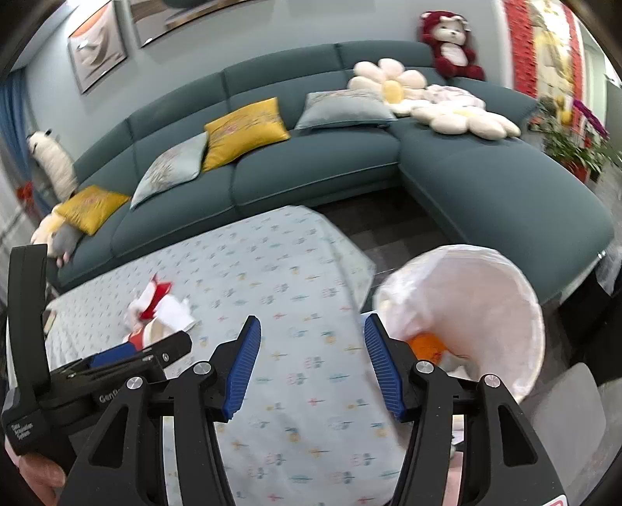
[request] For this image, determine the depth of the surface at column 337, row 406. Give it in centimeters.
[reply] 23.8 cm.
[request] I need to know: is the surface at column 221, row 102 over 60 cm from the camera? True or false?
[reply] True.
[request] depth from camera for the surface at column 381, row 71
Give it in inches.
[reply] 41.2 in.
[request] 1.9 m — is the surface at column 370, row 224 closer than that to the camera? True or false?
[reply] True.
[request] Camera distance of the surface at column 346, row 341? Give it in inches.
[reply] 11.6 in.
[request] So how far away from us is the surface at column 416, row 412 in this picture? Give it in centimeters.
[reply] 6.3 cm.
